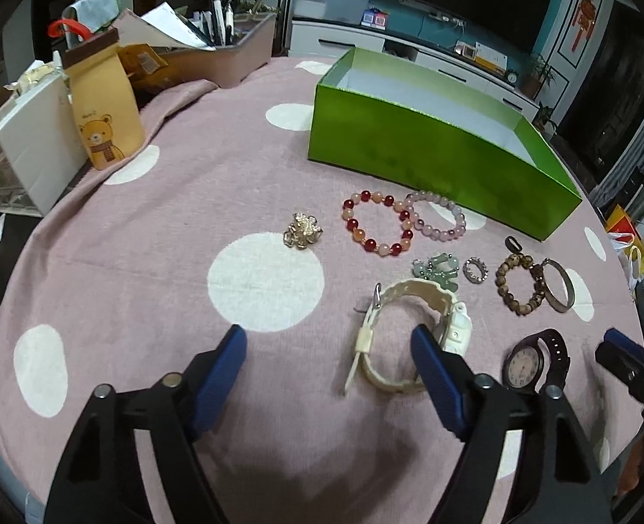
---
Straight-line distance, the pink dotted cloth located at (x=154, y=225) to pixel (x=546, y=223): 0.363 metres.
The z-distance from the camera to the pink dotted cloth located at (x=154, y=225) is 0.169 metres.
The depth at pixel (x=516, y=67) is 1.319 metres.
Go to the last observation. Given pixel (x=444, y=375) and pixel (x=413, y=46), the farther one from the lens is pixel (x=413, y=46).
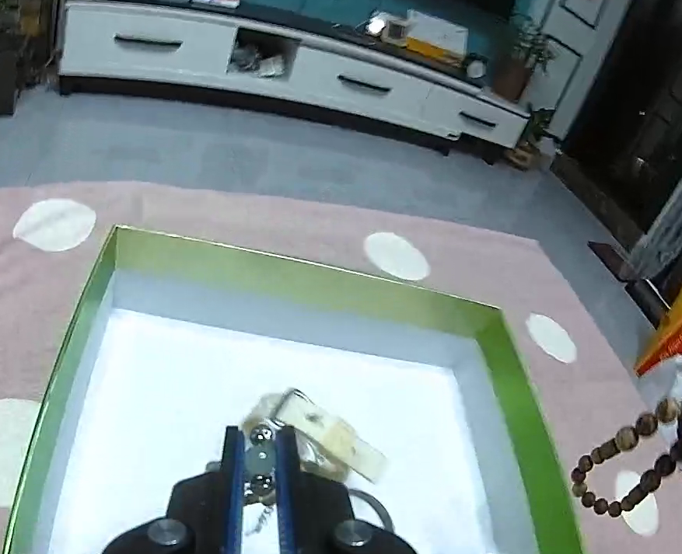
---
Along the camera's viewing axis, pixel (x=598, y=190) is 2.540 metres out.
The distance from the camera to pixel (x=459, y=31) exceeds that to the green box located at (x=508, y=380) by 1.732 metres.
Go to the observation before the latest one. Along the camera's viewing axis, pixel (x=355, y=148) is 0.207 metres out.
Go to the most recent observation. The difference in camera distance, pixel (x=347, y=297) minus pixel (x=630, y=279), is -1.721 metres.
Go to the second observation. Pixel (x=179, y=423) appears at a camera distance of 0.260 metres.
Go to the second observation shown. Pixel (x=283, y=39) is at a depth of 1.685 metres.
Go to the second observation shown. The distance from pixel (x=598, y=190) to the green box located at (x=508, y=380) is 2.716 metres.
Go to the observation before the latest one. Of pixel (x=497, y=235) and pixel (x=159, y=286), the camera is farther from pixel (x=497, y=235).
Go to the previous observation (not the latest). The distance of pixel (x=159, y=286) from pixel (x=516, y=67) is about 2.689 metres.
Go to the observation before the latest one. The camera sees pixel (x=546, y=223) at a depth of 0.202 metres.
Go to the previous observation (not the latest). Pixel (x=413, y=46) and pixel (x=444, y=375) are 1.953 metres apart.
